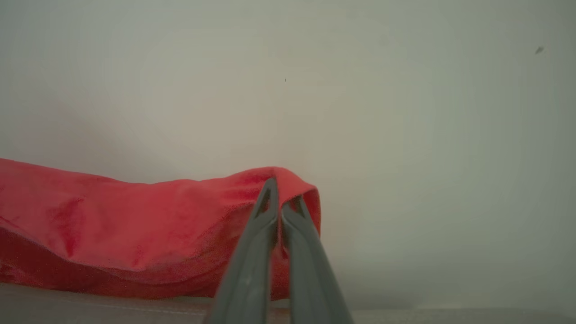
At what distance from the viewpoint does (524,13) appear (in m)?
0.167

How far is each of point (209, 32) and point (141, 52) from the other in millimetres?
71

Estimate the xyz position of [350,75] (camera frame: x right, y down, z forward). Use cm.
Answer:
(5.6, -9.4, 19.9)

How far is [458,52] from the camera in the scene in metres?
0.182

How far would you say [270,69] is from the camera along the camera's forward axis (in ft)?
0.667

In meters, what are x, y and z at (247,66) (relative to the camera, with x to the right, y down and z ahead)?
(-0.038, -0.104, 0.202)

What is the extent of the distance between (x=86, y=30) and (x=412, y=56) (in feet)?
0.962

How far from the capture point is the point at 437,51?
183 millimetres

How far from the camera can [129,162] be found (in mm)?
313

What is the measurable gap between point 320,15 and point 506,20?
0.156 meters

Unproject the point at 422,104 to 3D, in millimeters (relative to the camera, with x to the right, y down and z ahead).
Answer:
(131, -73, 211)

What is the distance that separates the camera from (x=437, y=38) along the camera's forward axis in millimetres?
179

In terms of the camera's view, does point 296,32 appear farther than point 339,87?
No

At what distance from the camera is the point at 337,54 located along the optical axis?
18.9 centimetres

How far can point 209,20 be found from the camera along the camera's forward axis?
7.19 inches

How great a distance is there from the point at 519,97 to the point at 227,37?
27.3 cm

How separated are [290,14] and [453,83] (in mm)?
157

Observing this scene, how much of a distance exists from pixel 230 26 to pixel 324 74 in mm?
90

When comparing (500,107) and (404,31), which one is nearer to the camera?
(404,31)

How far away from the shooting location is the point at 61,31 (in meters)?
0.190
